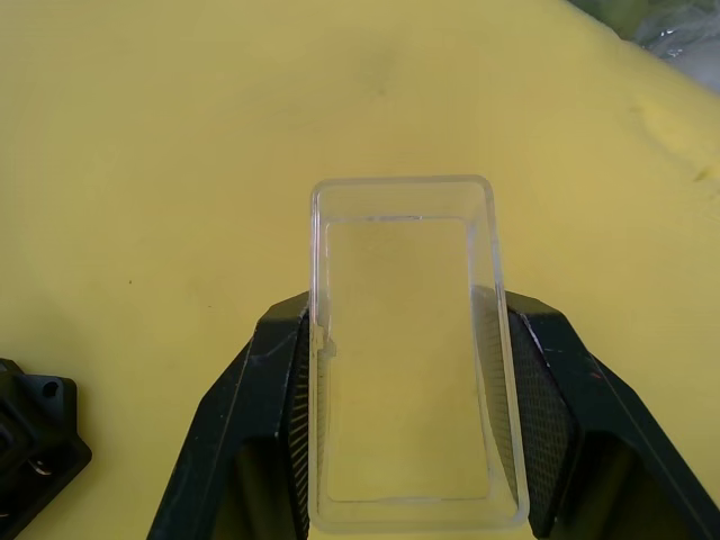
Question: Measure the straight-line distance from the point at (264, 386) to the point at (249, 358). (Unit: millimeters) Just the number.
Answer: 7

Question: Measure the straight-line distance from the point at (532, 395) to the point at (504, 458). (Unit: millimeters) Just the number.
Answer: 17

Question: Measure the straight-line distance from the point at (524, 455) to the point at (61, 384). (Unit: millimeters) Just the number.
Answer: 138

Question: Can you tell if the point at (532, 395) is more than 130 mm away from the camera?
Answer: No

Question: Would you say the point at (524, 455) is behind the point at (61, 384), depth-wise, from the camera's view?
Answer: No

Question: How far off is the point at (504, 458) from whoever took this picture? (Unit: millimeters) Just the number.
Answer: 79

Question: Can you tell how far the point at (249, 358) is from the camera? (Unit: millimeters) Just the number.
Answer: 69

